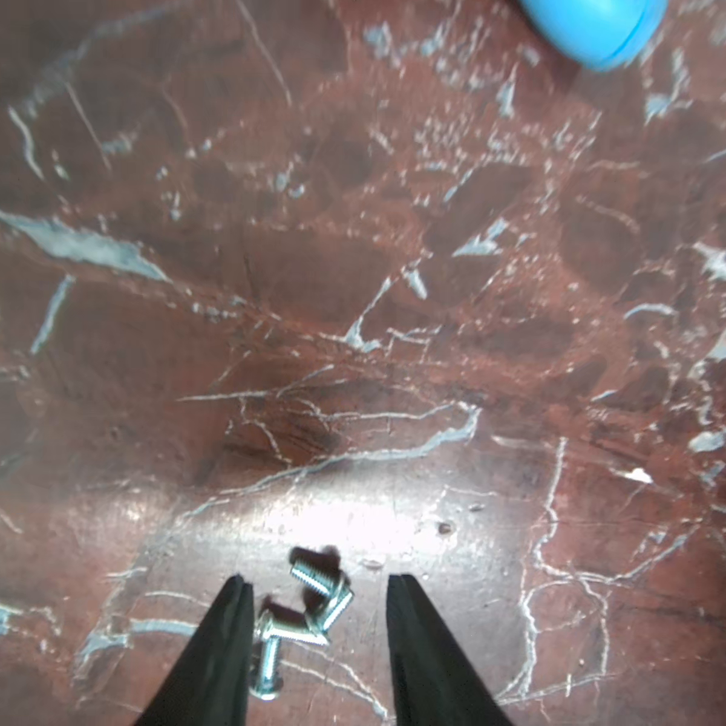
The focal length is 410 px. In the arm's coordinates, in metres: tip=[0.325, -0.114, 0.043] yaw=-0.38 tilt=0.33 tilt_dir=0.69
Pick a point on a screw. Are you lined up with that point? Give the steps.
Screw: at (265, 686)
Spot straight below the gripper: (304, 520)
Error right in the picture ≈ -0.013 m
Error up in the picture ≈ -0.047 m
Picture right, in the arm's axes = (cos(yaw), sin(yaw)) = (cos(-0.38), sin(-0.38)) = (0.929, -0.371)
Picture up, in the arm's axes = (-sin(yaw), cos(yaw)) = (0.371, 0.929)
Move = error right × picture right + error up × picture up = -0.013 × (0.929, -0.371) + (-0.047) × (0.371, 0.929) = (-0.030, -0.039) m
Goal = tip + move = (0.325, -0.114) + (-0.030, -0.039) = (0.295, -0.153) m
Distance to move = √((-0.030)² + (-0.039)²) = 0.049 m
Lined up (within 0.02 m)? 0.049 ≥ 0.02, so no
